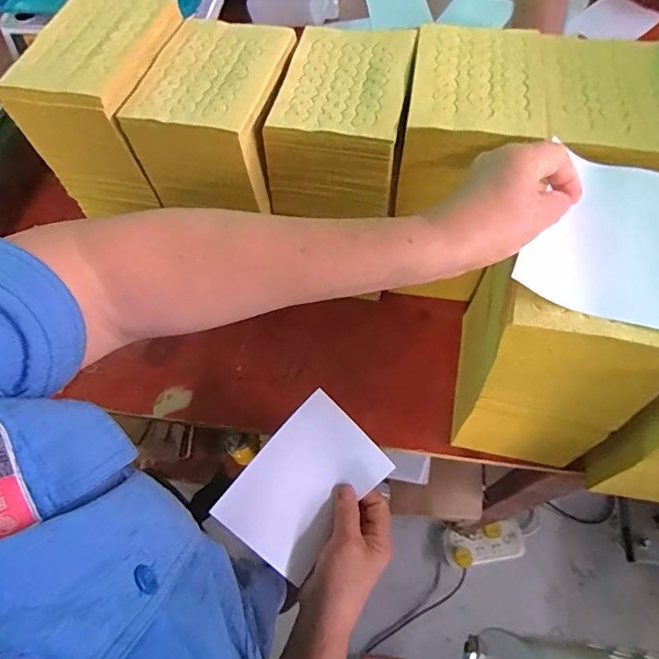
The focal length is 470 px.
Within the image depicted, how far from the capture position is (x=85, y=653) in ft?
0.651

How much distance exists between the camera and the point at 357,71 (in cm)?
46.3

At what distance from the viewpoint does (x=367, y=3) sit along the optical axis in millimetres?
876

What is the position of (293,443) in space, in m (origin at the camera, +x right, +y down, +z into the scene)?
(-0.035, 0.110, 0.457)

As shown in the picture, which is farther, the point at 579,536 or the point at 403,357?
the point at 579,536

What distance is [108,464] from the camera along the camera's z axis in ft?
0.850

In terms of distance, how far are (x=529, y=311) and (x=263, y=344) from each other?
334mm

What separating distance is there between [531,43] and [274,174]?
0.280 metres

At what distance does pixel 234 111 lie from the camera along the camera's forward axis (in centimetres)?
42.1

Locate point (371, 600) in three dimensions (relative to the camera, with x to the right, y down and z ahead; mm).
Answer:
(109, 705, 1215)

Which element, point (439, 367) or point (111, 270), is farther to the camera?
point (439, 367)

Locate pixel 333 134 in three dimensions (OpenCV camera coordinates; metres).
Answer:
(0.004, -0.170, 0.417)

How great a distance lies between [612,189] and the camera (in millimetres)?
366

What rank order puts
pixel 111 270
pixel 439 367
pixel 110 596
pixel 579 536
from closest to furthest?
1. pixel 110 596
2. pixel 111 270
3. pixel 439 367
4. pixel 579 536

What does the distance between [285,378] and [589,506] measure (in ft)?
3.439

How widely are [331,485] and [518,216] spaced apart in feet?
0.996

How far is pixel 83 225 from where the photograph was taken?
0.975ft

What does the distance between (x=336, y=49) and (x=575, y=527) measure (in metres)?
1.376

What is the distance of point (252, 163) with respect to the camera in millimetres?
451

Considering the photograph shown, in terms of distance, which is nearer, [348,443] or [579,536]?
[348,443]

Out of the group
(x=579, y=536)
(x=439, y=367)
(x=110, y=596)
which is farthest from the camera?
(x=579, y=536)

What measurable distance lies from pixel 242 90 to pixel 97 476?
13.75 inches

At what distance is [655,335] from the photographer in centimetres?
29.6
